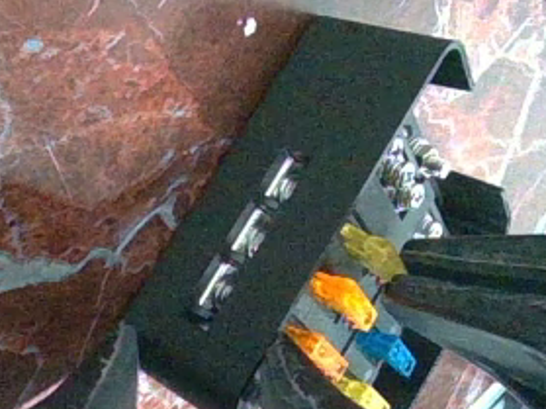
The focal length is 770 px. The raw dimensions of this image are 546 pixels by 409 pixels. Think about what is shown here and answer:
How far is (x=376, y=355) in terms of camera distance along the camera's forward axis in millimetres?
182

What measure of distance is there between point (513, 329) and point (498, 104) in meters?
0.148

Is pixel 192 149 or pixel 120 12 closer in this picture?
pixel 120 12

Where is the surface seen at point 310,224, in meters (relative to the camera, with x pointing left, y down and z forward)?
(-0.007, 0.004, 0.143)

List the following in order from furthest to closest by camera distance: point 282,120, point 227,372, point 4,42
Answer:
point 282,120, point 227,372, point 4,42

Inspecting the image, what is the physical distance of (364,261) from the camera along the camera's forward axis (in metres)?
0.161

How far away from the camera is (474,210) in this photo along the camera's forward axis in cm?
20.8

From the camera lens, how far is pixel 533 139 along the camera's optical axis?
0.309m

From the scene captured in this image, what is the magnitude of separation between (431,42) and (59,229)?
7.9 cm

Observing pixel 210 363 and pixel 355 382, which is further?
pixel 355 382

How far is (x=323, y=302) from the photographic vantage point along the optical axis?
0.158 meters

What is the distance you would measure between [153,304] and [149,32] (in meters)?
0.051

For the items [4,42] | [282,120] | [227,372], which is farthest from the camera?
[282,120]

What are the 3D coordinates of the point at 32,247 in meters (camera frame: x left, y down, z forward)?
(0.041, 0.007, 0.127)

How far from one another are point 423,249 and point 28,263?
78 millimetres

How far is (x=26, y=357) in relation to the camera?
0.133 m

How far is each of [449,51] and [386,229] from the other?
4.0cm

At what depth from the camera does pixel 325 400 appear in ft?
0.341

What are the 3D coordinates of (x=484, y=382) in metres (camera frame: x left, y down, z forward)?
(-0.101, 0.086, 0.373)

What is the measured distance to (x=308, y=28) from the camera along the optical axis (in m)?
0.165

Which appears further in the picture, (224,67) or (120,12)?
(224,67)

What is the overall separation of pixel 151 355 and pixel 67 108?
4.9 centimetres

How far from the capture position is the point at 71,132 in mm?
126
